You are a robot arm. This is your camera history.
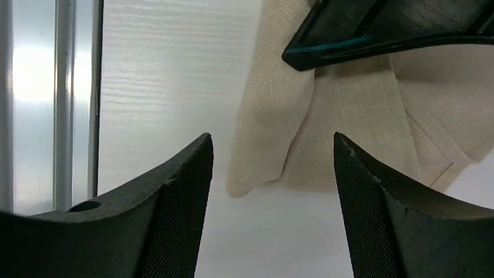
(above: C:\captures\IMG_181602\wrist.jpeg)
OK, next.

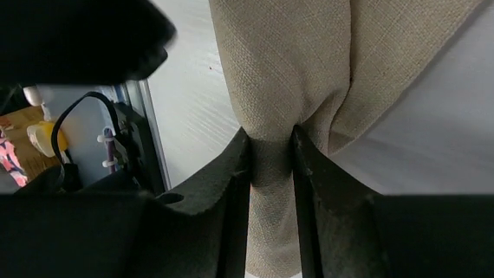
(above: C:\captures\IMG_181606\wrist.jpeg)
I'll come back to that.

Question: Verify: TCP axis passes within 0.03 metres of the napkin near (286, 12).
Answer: No.

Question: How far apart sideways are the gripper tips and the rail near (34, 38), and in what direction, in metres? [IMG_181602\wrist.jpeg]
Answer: 0.124 metres left.

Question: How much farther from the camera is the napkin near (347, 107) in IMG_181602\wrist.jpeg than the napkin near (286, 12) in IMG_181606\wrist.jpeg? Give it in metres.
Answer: 0.096 metres.

